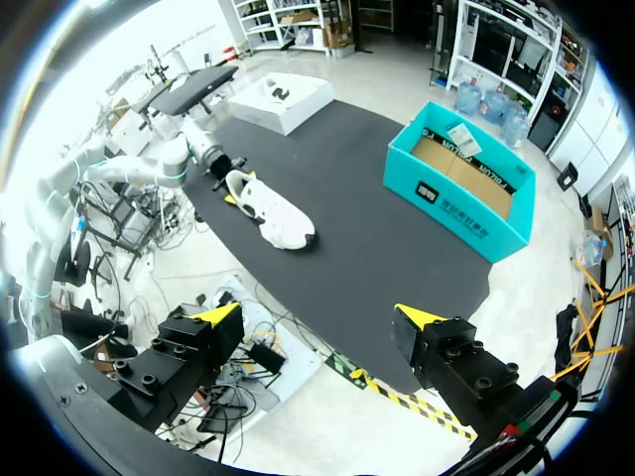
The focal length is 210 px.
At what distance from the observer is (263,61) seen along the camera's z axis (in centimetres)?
300.7

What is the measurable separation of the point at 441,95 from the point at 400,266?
103.95 inches

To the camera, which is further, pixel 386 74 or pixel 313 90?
pixel 386 74

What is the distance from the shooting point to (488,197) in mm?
491

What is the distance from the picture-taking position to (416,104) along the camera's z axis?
5.987 feet

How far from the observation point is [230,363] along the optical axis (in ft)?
3.177

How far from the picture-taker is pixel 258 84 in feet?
2.627

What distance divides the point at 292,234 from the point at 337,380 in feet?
3.310

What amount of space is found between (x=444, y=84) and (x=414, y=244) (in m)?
2.871

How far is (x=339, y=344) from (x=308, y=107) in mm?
782

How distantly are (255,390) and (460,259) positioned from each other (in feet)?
3.422

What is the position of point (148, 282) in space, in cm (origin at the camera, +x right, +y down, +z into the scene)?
(-159.6, 45.2, 144.4)

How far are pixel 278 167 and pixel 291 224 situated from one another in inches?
10.42

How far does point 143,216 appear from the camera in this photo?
4.756 feet

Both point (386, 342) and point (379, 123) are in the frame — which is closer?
point (386, 342)

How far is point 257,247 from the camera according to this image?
0.550 m

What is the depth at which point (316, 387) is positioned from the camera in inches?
39.17

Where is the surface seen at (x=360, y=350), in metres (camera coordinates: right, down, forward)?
(0.093, 0.263, 0.414)

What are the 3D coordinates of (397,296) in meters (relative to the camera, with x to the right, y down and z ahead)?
(0.181, 0.144, 0.448)

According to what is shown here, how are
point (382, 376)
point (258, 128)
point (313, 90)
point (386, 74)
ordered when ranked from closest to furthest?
1. point (382, 376)
2. point (313, 90)
3. point (258, 128)
4. point (386, 74)

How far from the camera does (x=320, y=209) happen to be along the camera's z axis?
0.565m

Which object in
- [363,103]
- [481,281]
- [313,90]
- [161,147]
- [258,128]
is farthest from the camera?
[161,147]

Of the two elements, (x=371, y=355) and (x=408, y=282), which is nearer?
(x=371, y=355)
